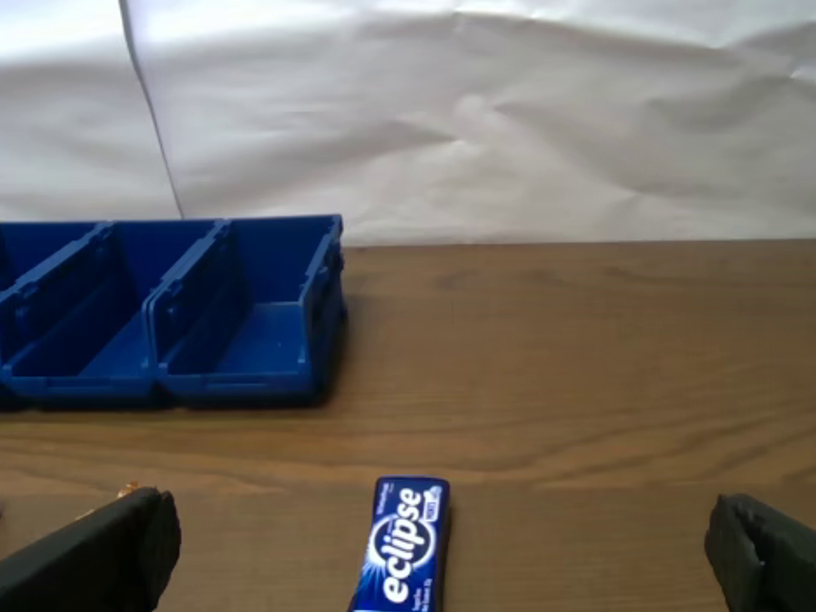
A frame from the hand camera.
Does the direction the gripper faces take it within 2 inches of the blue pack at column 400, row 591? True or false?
false
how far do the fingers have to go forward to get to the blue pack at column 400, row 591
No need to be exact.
9 centimetres
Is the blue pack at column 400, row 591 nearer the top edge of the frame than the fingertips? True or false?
false
